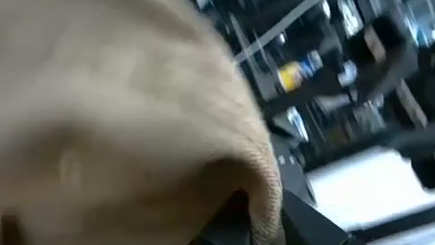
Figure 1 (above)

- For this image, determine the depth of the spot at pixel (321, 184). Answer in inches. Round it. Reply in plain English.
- 154 inches from the camera.
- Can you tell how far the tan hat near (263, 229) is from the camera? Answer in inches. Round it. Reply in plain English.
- Close to 3 inches.
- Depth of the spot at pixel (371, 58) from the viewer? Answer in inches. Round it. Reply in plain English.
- 15 inches or so.
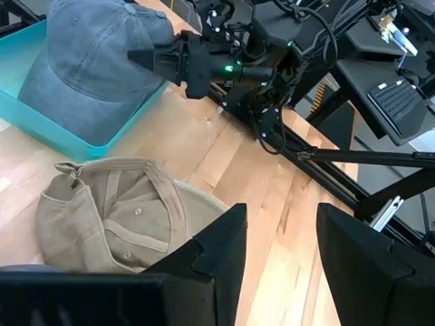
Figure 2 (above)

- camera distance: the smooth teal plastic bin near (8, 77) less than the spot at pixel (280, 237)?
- Yes
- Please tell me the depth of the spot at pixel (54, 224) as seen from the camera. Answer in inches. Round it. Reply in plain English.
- 14 inches, roughly.
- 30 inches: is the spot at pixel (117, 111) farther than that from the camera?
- No
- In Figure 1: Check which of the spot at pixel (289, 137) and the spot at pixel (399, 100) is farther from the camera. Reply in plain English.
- Probably the spot at pixel (289, 137).
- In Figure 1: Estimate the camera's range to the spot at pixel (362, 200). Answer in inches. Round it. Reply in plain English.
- Close to 144 inches.
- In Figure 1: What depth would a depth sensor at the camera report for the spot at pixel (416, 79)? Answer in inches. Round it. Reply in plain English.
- Looks like 15 inches.
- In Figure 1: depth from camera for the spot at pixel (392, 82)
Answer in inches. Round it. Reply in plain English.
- Its depth is about 14 inches.
